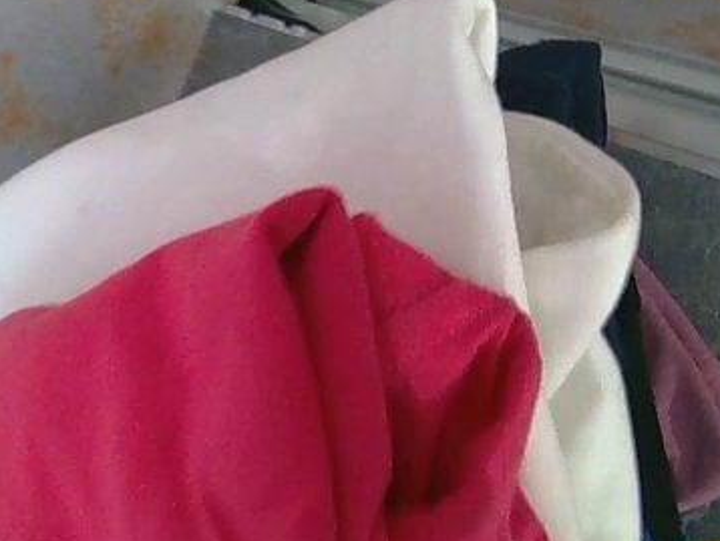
Query: Which is the closer of the two, the white shirt seen at column 326, row 113 or the spot at column 338, row 497?
[A] the spot at column 338, row 497
[B] the white shirt seen at column 326, row 113
Result: A
Query: How far is the white shirt seen at column 326, row 113 located from the rumpled red shirt seen at column 228, row 515?
[A] 0.060 m
[B] 0.104 m
Result: B
Query: How far back from the lens is the rumpled red shirt seen at column 228, row 515?
[A] 0.119 m
[B] 0.175 m
[C] 0.081 m
Result: A
